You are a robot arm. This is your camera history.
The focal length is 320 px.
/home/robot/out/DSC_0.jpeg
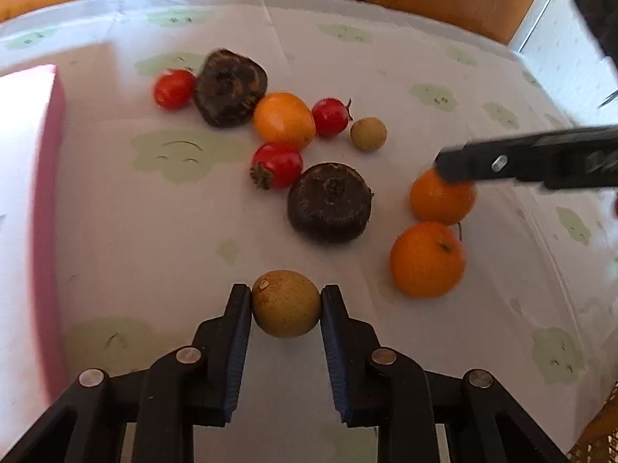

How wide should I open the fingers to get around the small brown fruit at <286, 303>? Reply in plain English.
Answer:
Around 2.3 cm, I'd say.
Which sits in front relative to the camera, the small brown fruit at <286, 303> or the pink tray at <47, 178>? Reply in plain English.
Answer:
Going with the small brown fruit.
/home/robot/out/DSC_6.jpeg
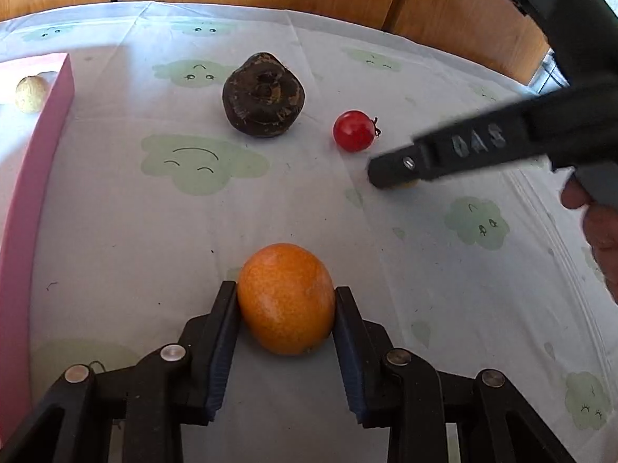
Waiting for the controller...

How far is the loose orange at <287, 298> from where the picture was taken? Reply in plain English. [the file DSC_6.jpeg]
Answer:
9.8 cm from the camera.
